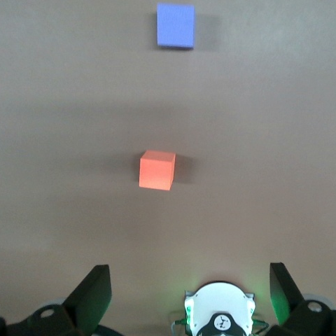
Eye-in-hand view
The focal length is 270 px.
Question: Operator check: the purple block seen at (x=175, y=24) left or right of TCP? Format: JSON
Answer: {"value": "left"}

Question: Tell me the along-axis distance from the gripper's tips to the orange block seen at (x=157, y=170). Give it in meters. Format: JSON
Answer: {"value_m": 0.372}

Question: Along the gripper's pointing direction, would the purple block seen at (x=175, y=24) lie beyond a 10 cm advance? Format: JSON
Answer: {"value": true}

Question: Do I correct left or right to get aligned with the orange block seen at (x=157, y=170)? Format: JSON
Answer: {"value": "left"}

